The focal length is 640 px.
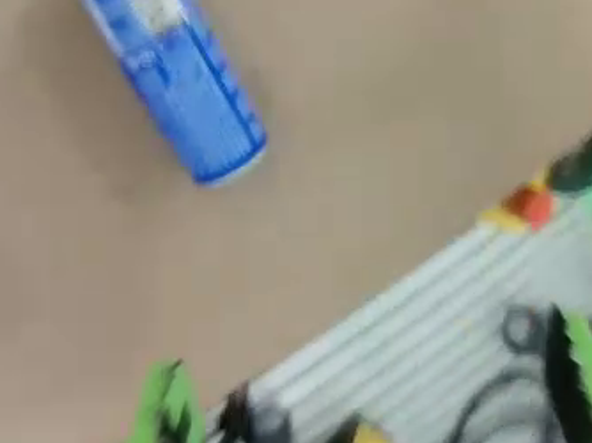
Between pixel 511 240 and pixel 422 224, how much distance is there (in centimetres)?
26.3

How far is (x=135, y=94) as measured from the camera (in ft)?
1.219

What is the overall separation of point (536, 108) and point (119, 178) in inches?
12.80

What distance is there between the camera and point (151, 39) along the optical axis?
0.320 metres

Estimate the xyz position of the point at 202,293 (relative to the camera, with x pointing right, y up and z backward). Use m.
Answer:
(-0.063, -0.049, -0.429)

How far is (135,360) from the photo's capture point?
425 millimetres

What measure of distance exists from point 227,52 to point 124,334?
0.643ft

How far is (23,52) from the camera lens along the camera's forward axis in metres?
0.339

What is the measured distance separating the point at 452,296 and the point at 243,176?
1.195ft

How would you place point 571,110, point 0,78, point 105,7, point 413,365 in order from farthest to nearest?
point 413,365 > point 571,110 > point 0,78 > point 105,7

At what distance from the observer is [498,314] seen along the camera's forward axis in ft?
2.378

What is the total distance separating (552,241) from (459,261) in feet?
0.433

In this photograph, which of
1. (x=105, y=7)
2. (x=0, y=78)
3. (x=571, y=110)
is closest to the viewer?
(x=105, y=7)

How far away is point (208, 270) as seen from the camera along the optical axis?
42.5cm

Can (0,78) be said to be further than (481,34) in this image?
No

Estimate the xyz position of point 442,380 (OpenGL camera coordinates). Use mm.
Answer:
(170, -188, -728)

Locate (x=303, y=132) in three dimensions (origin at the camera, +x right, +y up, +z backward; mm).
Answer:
(5, 59, -420)

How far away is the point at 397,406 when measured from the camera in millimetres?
717

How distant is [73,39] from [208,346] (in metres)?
0.224

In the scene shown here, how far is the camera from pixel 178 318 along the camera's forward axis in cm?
42.7

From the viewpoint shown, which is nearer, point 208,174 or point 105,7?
point 105,7

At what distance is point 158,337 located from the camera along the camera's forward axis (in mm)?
426

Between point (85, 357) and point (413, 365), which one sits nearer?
point (85, 357)
